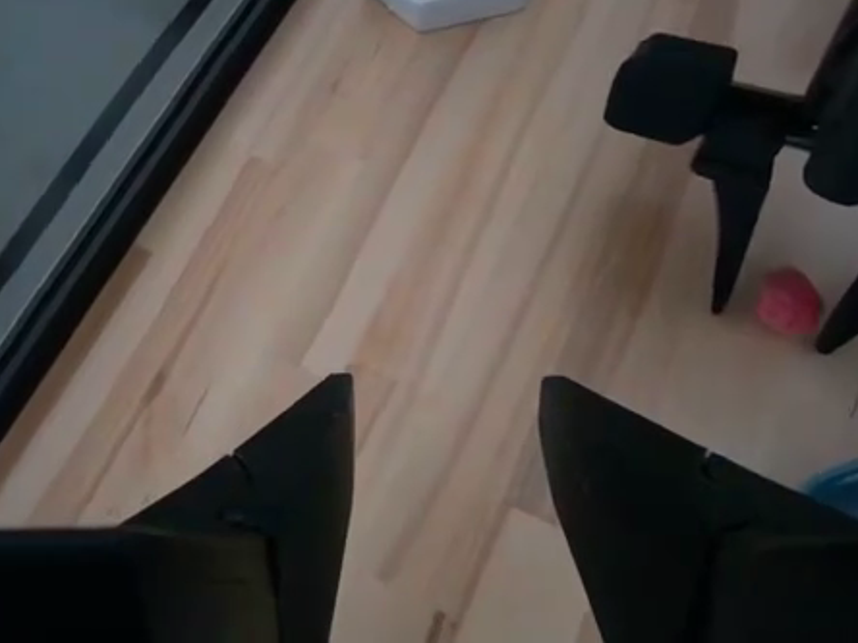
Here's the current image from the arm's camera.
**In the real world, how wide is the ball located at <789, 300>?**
Approx. 25 mm.

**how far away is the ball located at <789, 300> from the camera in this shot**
Approx. 264 mm.

